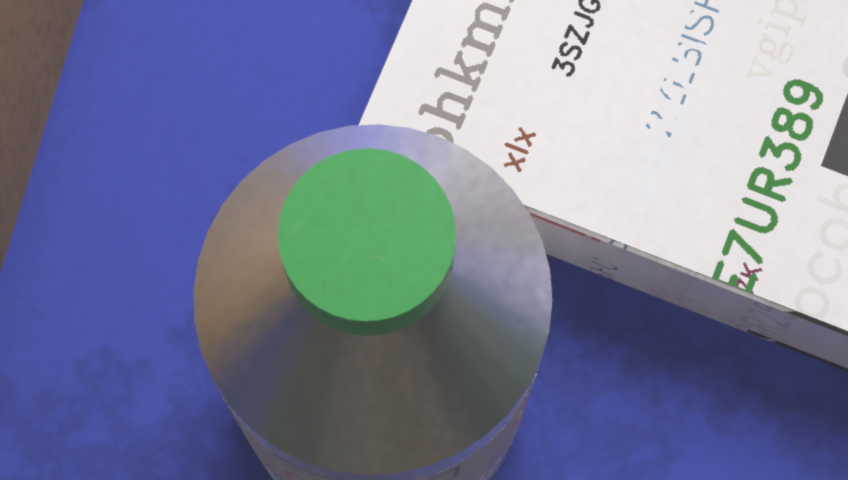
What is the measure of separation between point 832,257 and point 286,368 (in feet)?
0.529

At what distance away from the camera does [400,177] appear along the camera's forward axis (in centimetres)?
32.9

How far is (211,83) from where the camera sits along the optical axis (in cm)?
50.2

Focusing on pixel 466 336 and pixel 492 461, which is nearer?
pixel 466 336

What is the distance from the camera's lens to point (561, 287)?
1.606ft

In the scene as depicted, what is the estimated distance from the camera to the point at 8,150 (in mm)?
470

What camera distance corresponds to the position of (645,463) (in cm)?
47.9

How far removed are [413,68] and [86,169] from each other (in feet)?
0.299

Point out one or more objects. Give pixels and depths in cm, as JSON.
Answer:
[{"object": "bottle", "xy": [374, 308], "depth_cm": 32.4}]

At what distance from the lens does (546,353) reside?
485 millimetres

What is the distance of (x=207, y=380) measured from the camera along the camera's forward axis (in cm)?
48.3

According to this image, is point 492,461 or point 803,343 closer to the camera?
point 492,461

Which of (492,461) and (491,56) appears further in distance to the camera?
(491,56)

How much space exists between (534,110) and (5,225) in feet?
0.441

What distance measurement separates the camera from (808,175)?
463 millimetres

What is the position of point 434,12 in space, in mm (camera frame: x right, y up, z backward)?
(3, 55, -472)

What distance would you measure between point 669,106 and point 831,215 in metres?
0.046

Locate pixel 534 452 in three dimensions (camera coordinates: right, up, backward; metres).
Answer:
(0.027, -0.052, -0.479)
